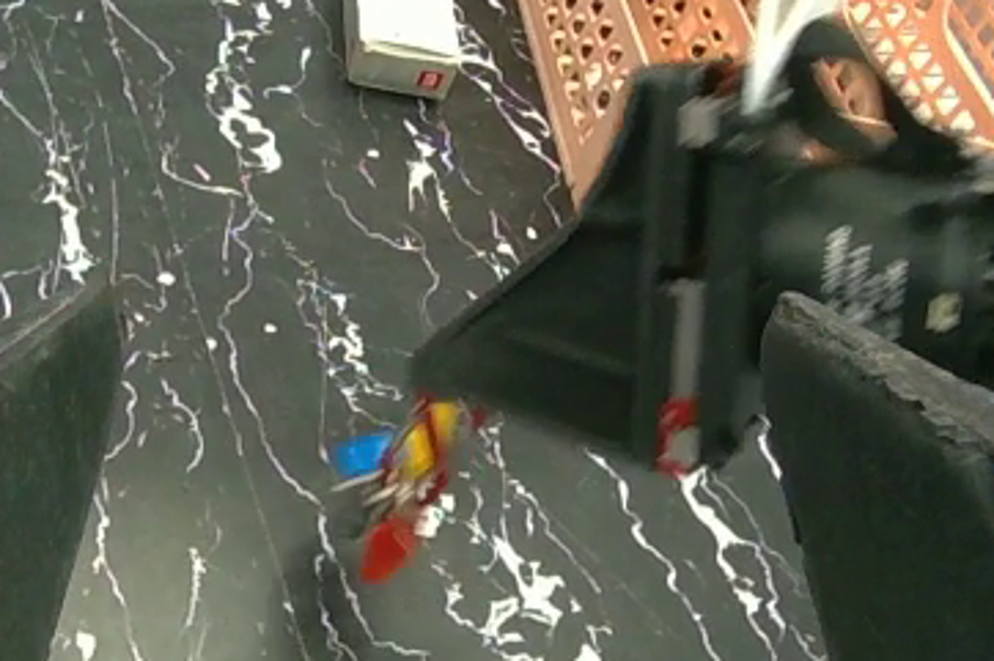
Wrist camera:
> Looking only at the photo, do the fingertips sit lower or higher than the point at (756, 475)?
Higher
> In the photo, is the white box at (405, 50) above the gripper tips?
Yes
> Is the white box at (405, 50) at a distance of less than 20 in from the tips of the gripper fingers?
Yes
